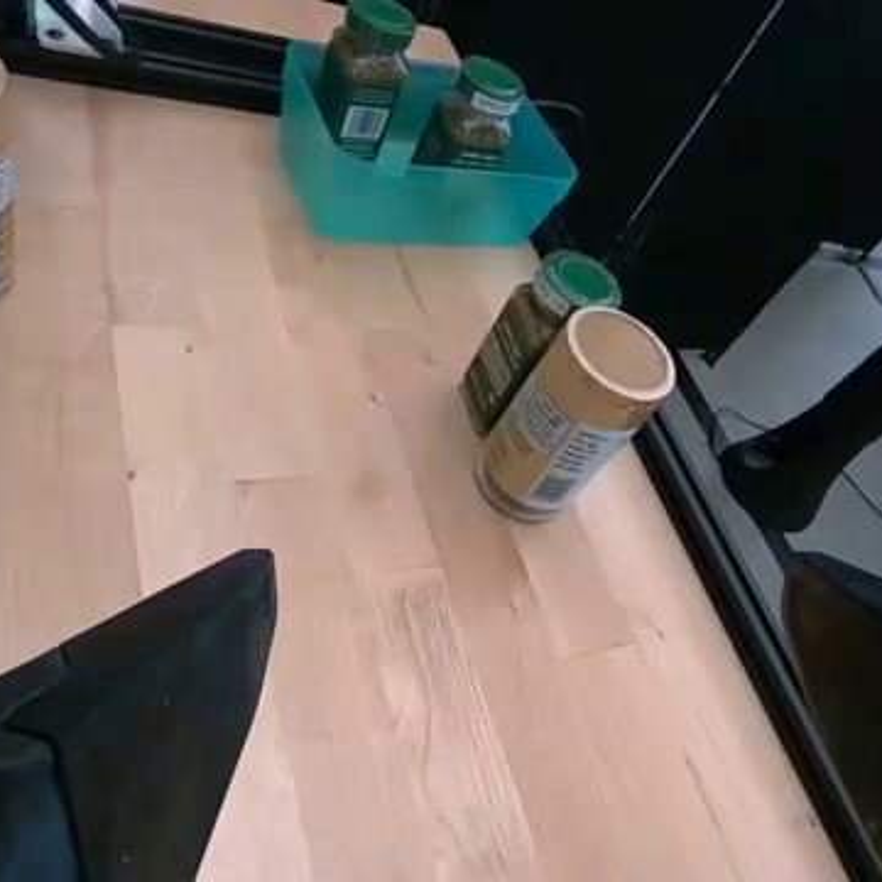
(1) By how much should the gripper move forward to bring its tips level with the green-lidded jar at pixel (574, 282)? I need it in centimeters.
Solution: 30.6cm in the pointing direction.
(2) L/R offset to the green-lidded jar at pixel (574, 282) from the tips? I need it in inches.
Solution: For the green-lidded jar at pixel (574, 282): 1.9in right.
